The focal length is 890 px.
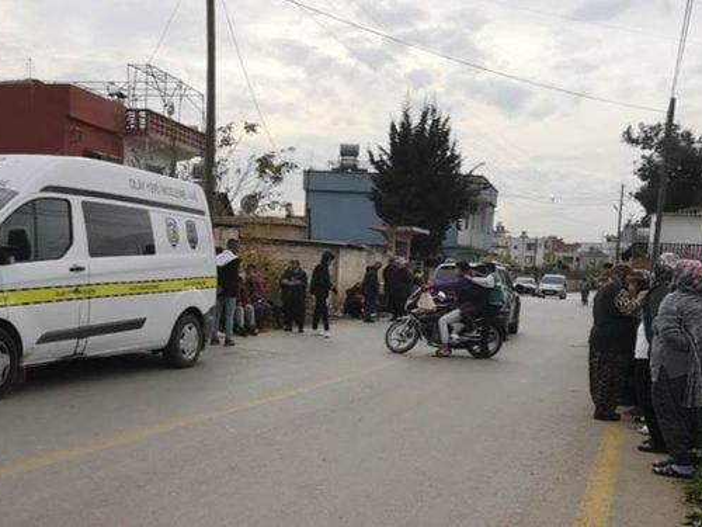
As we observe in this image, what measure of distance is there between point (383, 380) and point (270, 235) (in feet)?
51.3

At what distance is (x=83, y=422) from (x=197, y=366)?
171 inches

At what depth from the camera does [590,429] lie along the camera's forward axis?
8.99 meters

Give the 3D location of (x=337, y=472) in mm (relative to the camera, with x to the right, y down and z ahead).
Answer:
(-97, 1504, 6368)

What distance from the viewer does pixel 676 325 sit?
7.02 m

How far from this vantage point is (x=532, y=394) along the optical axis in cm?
1119

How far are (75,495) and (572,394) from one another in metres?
7.53

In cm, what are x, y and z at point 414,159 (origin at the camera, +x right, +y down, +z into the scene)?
(317, -516, 4416)

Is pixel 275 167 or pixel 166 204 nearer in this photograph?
pixel 166 204

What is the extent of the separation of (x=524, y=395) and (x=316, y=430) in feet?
13.0

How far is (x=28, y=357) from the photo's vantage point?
29.1 feet

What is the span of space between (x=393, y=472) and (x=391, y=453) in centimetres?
65

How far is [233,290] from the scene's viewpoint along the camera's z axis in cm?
1479

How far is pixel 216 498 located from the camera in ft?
18.2

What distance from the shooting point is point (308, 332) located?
1854cm

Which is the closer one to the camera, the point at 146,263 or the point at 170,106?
the point at 146,263

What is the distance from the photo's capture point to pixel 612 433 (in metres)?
8.86

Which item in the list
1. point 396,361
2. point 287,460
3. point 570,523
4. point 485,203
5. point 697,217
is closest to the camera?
point 570,523

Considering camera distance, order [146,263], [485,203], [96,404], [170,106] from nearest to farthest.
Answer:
1. [96,404]
2. [146,263]
3. [170,106]
4. [485,203]

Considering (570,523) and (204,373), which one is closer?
(570,523)

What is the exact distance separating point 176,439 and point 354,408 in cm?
246

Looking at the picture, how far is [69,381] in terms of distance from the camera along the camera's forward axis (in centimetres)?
999

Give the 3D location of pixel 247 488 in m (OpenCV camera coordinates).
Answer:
(-0.68, 1.48, 5.82)
